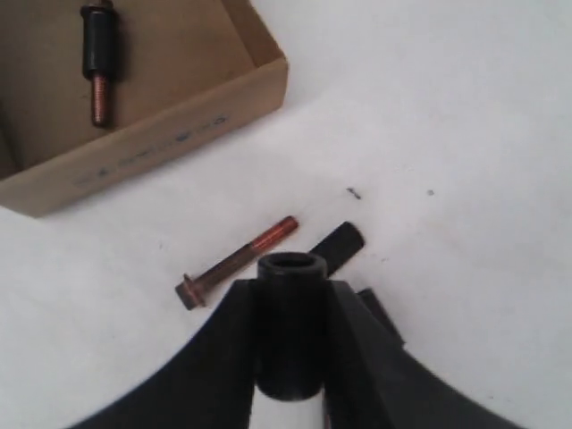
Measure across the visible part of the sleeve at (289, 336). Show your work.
Real size ≈ 3.6 cm
Opposite edges: (289, 252), (289, 400)
Size in the image = 400 - 252 = 148 px
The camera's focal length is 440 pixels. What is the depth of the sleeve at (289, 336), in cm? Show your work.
Depth = focal length × real size / size in the image = 440 × 3.6 / 148 = 10.7 cm
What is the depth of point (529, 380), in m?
0.25
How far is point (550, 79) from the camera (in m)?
0.32
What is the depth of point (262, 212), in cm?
26.9
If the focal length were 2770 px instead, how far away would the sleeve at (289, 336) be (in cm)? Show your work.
Depth = focal length × real size / size in the image = 2770 × 3.6 / 148 = 67.4 cm
